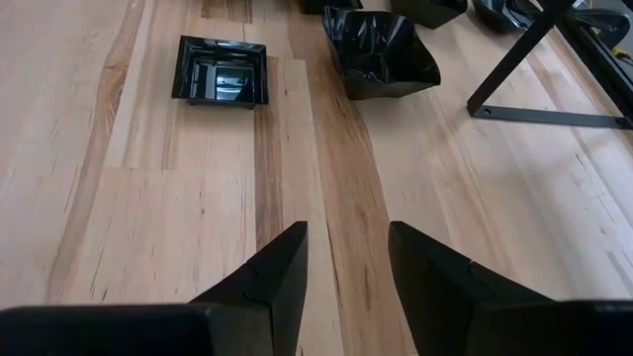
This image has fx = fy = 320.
1. To get to the deep plate seen at <380, 49> in this view, which way must the flat plate seen at <221, 71> slide, left or right?
1: right
2: left
1: right
2. Given a maximum jaw aperture of 4 in, is the flat plate seen at <221, 71> too wide to be grasped between the jaws?
1: No
2: Yes
1: No
